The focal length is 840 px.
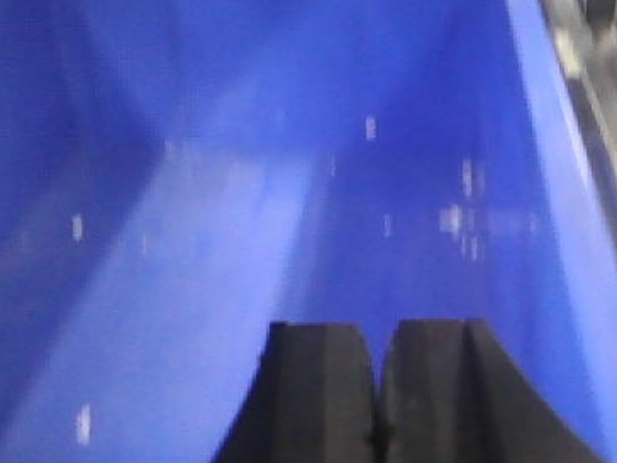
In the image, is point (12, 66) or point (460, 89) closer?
point (12, 66)

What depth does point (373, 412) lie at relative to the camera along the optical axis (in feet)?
0.314

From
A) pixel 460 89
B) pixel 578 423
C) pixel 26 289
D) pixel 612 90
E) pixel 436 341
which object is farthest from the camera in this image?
pixel 612 90

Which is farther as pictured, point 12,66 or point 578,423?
point 12,66

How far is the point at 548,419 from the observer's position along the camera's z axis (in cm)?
9.4

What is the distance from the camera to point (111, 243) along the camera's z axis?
0.563 m

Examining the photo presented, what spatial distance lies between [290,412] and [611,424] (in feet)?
0.490

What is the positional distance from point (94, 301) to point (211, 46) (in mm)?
203

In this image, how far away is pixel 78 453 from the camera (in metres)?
0.428

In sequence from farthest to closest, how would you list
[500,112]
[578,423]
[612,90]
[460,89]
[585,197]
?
[612,90] > [460,89] > [500,112] > [585,197] > [578,423]

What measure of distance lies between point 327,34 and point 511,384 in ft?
1.691

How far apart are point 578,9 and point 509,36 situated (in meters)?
0.449

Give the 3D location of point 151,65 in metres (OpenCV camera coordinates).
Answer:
(-0.114, -0.122, 0.620)

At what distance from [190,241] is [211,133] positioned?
0.115 metres

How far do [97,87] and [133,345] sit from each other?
0.768ft

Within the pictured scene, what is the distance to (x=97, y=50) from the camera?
61.9 centimetres

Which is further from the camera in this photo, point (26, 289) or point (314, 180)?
point (314, 180)

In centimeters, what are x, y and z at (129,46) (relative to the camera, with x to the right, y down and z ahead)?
(-12.9, -13.5, 61.4)

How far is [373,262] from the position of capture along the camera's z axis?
0.537 metres

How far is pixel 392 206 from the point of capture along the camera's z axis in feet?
1.916

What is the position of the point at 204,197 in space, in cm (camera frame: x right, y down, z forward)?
(-7.3, -2.4, 60.0)

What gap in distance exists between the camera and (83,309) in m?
0.513

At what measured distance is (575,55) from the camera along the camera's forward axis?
2.510ft
